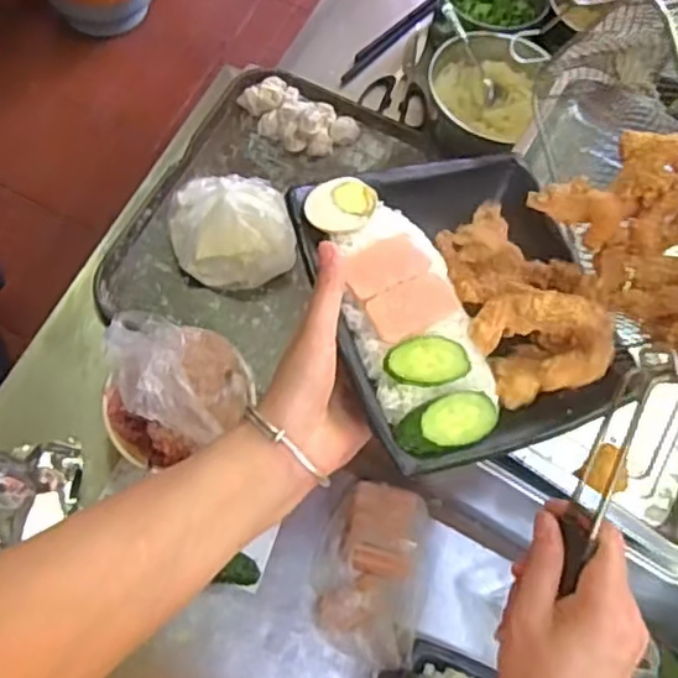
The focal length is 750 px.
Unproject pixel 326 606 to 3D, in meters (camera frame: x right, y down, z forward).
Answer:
(-0.015, 0.242, 0.713)

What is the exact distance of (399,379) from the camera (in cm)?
47.6

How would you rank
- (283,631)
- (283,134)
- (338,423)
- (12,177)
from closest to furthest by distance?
(338,423) → (283,631) → (283,134) → (12,177)

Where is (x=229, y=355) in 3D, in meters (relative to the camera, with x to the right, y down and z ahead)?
(-0.110, 0.015, 0.732)

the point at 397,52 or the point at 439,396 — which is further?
the point at 397,52

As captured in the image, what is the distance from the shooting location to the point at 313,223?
1.640ft

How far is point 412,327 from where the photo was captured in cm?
48.6

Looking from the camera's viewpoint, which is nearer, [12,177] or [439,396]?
[439,396]

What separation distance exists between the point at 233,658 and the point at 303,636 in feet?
0.225

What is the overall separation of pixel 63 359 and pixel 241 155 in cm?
32.7

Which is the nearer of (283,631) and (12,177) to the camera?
(283,631)

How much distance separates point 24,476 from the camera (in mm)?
719

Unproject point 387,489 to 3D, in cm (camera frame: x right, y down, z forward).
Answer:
(4.4, 14.2, 75.0)

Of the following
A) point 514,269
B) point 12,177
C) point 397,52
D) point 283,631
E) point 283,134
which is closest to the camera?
point 514,269

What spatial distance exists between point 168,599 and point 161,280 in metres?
0.477

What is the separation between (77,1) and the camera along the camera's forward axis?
5.518 ft

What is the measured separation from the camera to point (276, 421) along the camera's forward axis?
0.448 metres

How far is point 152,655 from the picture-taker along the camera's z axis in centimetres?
71.3

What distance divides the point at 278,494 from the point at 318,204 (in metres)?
0.191

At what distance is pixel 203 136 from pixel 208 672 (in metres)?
0.585

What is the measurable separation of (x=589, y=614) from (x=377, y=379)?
172 mm

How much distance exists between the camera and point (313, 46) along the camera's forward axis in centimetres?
99.0

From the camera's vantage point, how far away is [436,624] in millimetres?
801
